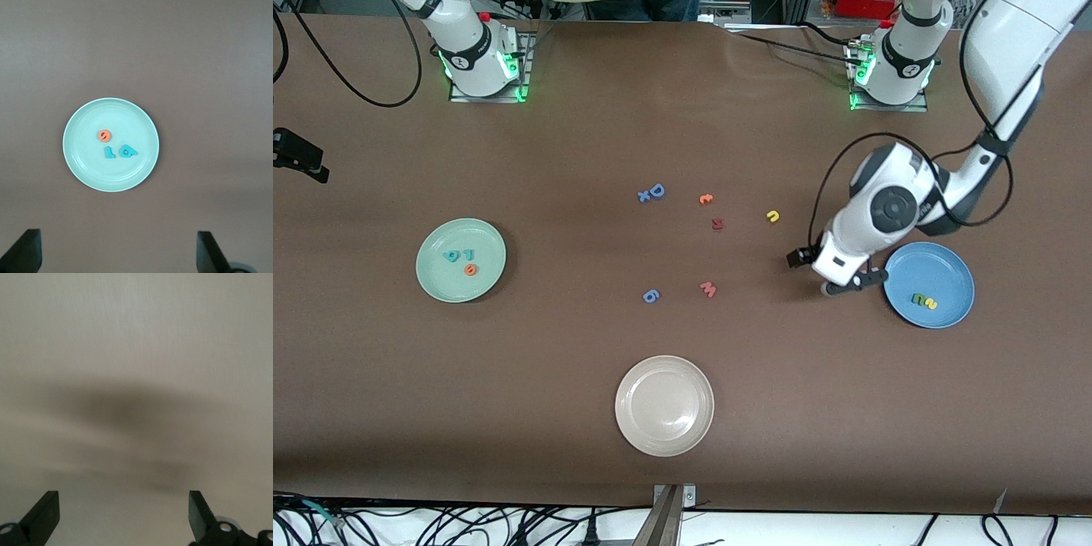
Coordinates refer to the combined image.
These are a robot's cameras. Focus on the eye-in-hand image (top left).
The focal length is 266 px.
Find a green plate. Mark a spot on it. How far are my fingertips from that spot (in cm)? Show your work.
Where the fingertips would meet: pixel (121, 237), depth ≈ 16.4 cm
Green plate: pixel (83, 163), depth ≈ 57.0 cm
Ahead = object depth - fingertip depth = 57.0 - 16.4 = 40.6 cm
Right of the fingertips ≈ -10.8 cm
Down from the fingertips ≈ -1.0 cm
Straight-line distance = √(ahead² + right² + down²) = √(40.6² + (-10.8)² + (-1.0)²) = 42.0 cm
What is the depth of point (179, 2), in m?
0.521
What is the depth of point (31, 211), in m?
0.601
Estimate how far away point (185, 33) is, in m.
0.531
